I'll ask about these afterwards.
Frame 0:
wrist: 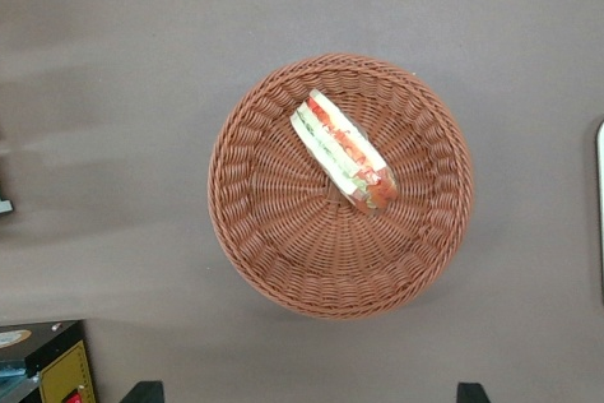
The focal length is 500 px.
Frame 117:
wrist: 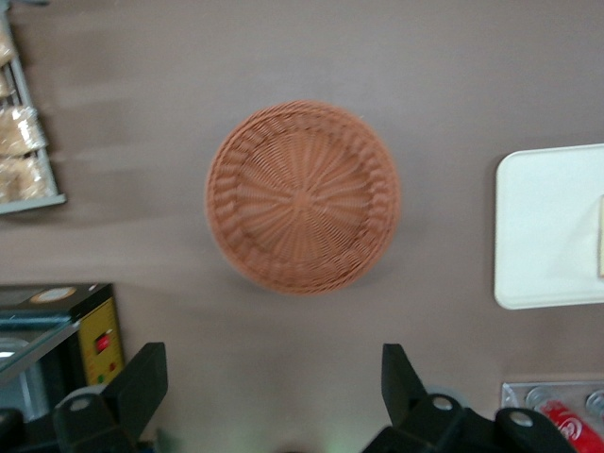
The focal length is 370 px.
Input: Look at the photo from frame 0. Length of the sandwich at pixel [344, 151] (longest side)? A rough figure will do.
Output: 149 mm
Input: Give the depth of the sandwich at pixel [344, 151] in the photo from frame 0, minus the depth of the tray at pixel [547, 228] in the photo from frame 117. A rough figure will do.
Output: -113 mm
